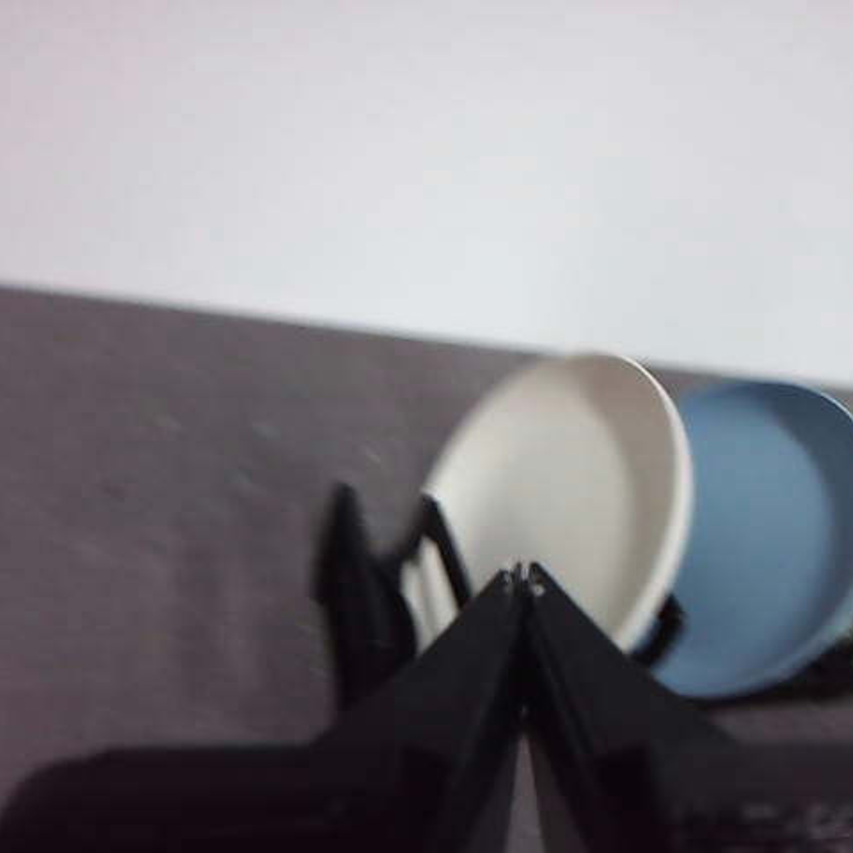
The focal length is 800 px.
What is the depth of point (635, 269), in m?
0.868
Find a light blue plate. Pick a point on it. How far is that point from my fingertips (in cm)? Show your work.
Where the fingertips would meet: pixel (521, 590), depth ≈ 13.3 cm
Light blue plate: pixel (782, 558), depth ≈ 46.3 cm
Ahead = object depth − fingertip depth = 46.3 − 13.3 = 33.0 cm
Right of the fingertips ≈ 14.9 cm
Down from the fingertips ≈ 4.8 cm
Total distance = √(ahead² + right² + down²) = √(33.0² + 14.9² + 4.8²) = 36.5 cm
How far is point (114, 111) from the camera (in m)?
0.635
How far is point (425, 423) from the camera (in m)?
0.682
